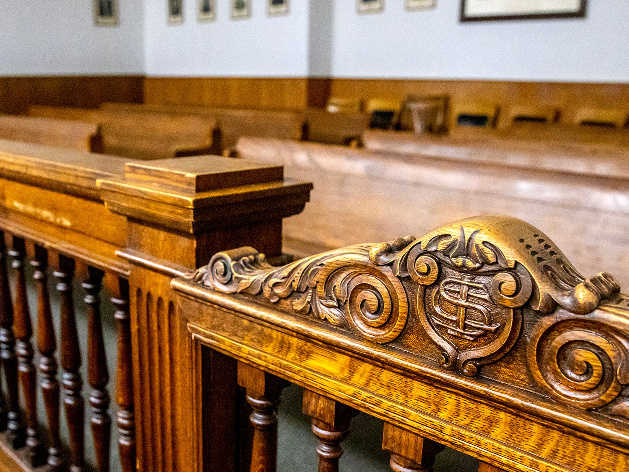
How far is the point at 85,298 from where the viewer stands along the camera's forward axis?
1.09 metres

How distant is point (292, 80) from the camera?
26.6 feet

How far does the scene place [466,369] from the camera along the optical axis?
0.52m

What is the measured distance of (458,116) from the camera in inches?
283

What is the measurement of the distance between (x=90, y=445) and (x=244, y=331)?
4.35ft

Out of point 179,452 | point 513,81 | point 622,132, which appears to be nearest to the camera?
point 179,452

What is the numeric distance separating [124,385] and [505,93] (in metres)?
6.70

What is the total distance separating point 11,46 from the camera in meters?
8.36

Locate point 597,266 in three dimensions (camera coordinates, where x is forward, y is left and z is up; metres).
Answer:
(1.73, -0.69, -0.08)

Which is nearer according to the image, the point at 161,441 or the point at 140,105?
the point at 161,441

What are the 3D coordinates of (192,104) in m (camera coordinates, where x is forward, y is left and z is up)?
(8.69, 1.61, 1.73)

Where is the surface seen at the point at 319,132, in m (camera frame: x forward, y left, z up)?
(4.76, -0.03, 0.73)

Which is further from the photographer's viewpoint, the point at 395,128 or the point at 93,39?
the point at 93,39

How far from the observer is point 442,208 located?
6.61ft

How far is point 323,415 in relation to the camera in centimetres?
67

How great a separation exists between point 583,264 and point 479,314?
137cm

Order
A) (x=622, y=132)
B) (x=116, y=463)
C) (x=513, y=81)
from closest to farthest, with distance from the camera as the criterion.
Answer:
(x=116, y=463), (x=622, y=132), (x=513, y=81)

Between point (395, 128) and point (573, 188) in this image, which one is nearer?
point (573, 188)

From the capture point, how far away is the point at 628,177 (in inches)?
86.4

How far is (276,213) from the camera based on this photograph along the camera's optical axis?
0.87m

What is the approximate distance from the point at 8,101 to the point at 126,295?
8.54 meters

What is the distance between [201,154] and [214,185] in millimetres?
3047

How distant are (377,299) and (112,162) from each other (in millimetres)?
646
